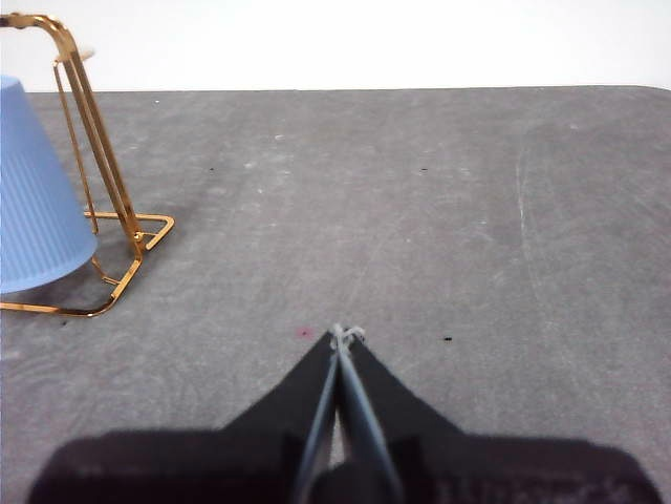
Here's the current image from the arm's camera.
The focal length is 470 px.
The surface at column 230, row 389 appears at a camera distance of 26.4 centimeters.
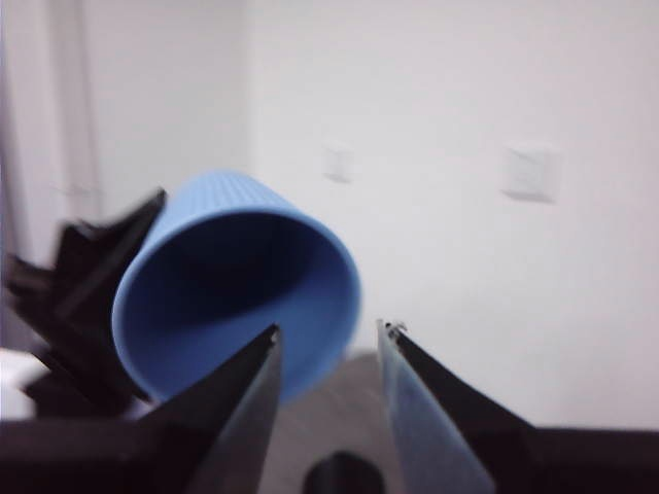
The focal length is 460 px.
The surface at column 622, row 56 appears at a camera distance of 66.6 centimeters.
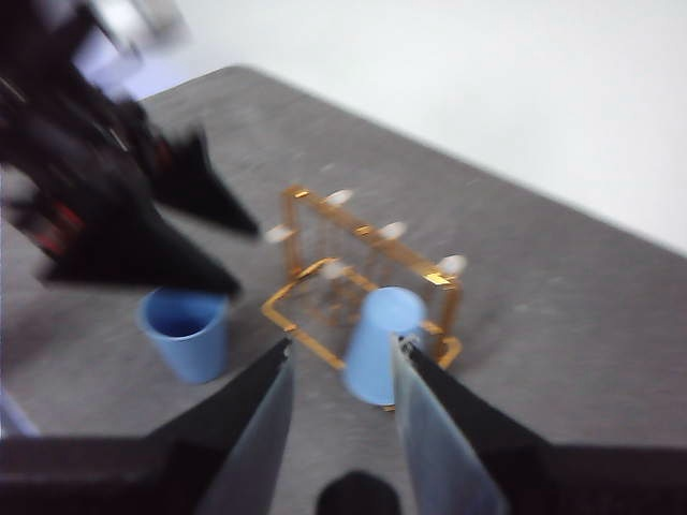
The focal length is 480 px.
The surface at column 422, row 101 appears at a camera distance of 88.3 centimeters.
